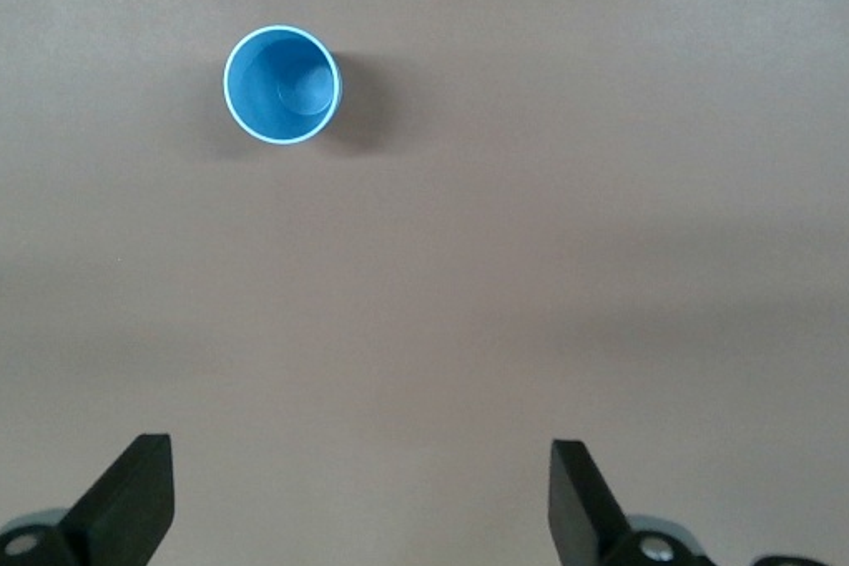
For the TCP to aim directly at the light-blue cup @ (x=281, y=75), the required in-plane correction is nine centimetres to the left and thirteen centimetres up.
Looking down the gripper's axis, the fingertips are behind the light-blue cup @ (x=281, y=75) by thirty-eight centimetres.
